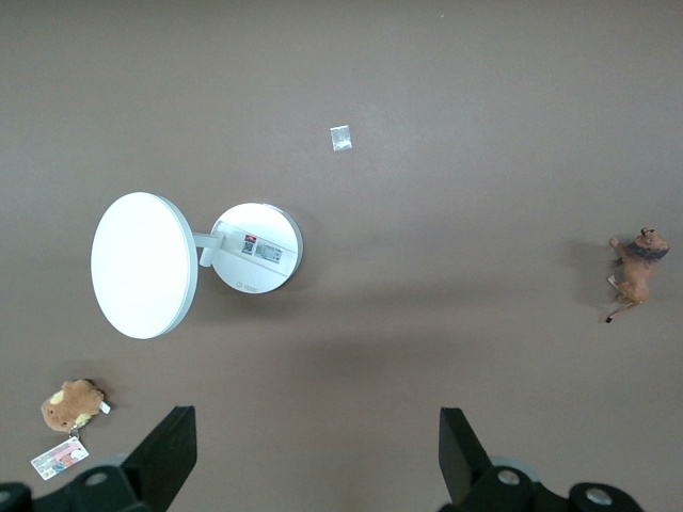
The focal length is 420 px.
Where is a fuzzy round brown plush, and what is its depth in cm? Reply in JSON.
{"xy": [72, 405], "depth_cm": 57.8}
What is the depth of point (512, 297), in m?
0.552
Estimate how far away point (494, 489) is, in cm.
10.0
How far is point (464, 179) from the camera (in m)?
0.536
